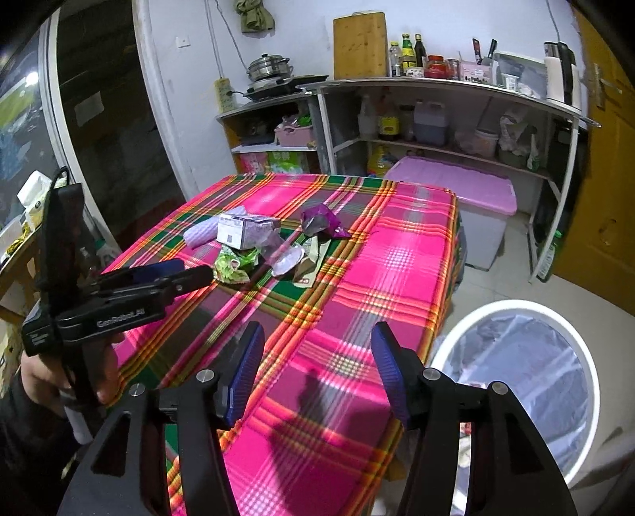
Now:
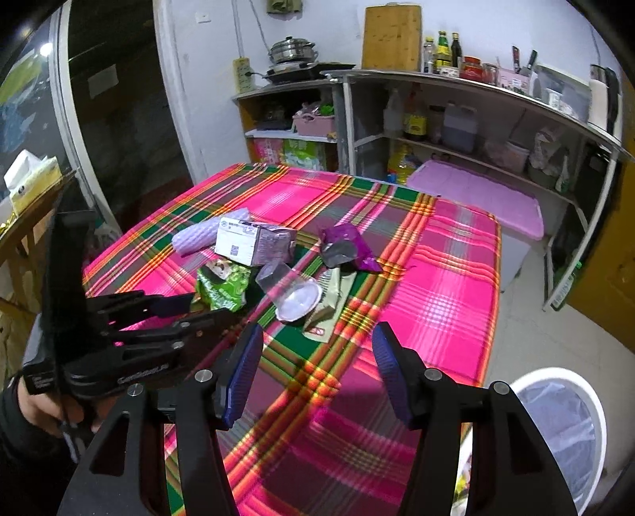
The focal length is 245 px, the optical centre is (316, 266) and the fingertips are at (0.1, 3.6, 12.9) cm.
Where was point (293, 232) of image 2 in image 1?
[277, 221]
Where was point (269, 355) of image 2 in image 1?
[268, 302]
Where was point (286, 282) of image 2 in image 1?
[278, 254]
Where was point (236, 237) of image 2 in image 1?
[230, 229]
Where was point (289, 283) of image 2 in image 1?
[280, 254]
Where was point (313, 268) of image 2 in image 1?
[298, 242]
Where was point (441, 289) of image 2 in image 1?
[399, 244]
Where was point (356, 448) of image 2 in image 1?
[339, 357]
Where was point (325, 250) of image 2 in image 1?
[306, 227]
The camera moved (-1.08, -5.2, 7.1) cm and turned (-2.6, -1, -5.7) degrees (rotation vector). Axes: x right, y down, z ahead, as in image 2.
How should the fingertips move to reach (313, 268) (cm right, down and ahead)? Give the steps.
Same point in image 1: (298, 242)
Lens distortion: small
Corrected for the turn = (298, 242) rotated by (2.6, 1, 5.7) degrees = (305, 229)
Shift in y = 229 - 268 = -39 px
Pixels from centre = 229 - 266 = -37 px
Depth = (focal length * move down - pixels from centre * move ahead) / shift = (245 * (-5.2) - (-37) * 7.1) / (-39) = (-1274 - (-262.7)) / (-39) = -1011.3 / (-39) = 25.9 cm
Right of the camera = (x - centre x) * depth / focal length = (313 - 316) * 25.9 / 245 = -0.3 cm
Down from the camera = (y - centre y) * depth / focal length = (268 - 266) * 25.9 / 245 = 0.2 cm
From the fingertips = (right, down, depth) - fingertips = (-0.3, 0.2, 25.9) - (0.1, 3.6, 12.9) = (-0.4, -3.4, 13.0) cm
Would closing now pinch that exact spot? no
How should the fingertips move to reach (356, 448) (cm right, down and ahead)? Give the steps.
Same point in image 1: (339, 357)
Lens distortion: too large to triangulate
Estimated depth ≈ 12.8 cm
Right of the camera ≈ 2.7 cm
Down from the camera ≈ 12.1 cm
From the fingertips = (right, down, depth) - fingertips = (2.7, 12.1, 12.8) - (0.1, 3.6, 12.9) = (2.6, 8.5, -0.1) cm
Would closing now pinch that exact spot? no
